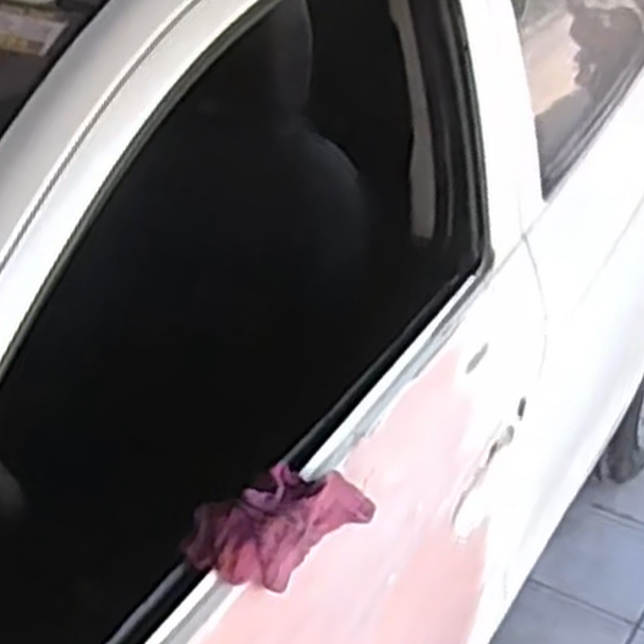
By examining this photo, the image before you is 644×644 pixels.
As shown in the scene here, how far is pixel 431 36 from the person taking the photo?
123.6 cm

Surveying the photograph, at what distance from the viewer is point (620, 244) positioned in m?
1.658

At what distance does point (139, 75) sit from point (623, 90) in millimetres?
1115

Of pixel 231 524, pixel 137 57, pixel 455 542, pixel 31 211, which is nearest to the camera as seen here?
pixel 31 211

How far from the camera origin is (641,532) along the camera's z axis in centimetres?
233.6

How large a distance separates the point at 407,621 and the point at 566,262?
2.145ft

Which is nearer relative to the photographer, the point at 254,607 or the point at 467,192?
the point at 254,607

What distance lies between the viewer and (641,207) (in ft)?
5.684

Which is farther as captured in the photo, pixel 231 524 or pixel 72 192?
pixel 231 524

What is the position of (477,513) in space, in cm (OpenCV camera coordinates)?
(18.8, 23.3, 127.6)

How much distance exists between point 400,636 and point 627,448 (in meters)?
1.264

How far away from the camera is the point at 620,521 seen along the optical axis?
7.721ft

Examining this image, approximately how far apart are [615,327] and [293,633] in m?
0.983

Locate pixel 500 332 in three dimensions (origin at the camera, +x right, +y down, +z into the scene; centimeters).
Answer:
(20.5, 1.3, 122.6)

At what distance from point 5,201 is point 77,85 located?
0.114 meters

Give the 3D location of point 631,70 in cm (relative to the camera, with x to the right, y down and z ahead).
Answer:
(49.9, -40.7, 175.1)

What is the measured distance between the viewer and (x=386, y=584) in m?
1.058

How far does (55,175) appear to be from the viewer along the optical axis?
71.8 centimetres

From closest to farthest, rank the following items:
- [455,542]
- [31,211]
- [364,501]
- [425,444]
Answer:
[31,211] → [364,501] → [425,444] → [455,542]

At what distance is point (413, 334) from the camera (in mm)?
1140

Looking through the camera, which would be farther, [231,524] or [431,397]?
[431,397]

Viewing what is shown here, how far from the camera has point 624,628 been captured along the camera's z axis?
211.7 cm

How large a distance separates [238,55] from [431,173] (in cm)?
27.3
